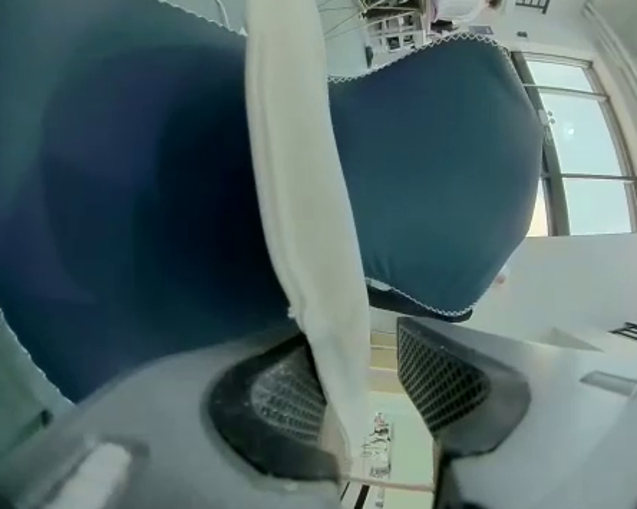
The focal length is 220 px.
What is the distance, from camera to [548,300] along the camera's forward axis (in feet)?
5.577

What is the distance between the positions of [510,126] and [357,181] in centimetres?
25.4

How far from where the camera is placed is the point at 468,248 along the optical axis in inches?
12.39

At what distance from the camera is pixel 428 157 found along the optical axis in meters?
0.257

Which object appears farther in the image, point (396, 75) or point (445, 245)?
point (445, 245)

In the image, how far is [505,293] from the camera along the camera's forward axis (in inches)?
76.58

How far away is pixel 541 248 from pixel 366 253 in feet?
9.281

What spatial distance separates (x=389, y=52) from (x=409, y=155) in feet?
10.245

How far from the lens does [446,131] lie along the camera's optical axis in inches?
9.05

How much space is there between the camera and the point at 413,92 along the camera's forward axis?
0.217 metres

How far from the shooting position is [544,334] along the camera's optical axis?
1715 millimetres

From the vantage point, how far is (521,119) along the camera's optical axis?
0.197 m

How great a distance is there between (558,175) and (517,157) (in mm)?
3421

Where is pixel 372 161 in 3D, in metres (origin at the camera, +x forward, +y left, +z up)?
(0.288, -0.076, 0.135)

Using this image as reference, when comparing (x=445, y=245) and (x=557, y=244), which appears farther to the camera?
(x=557, y=244)

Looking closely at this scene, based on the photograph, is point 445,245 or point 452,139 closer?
point 452,139

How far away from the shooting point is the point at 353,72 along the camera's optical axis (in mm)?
1579

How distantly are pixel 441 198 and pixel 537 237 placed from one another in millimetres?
2761

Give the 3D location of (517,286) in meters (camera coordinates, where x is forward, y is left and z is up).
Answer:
(1.883, -2.235, -0.465)

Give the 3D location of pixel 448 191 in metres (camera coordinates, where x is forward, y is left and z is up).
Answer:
(0.276, -0.192, 0.091)

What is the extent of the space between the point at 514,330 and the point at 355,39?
12.157ft
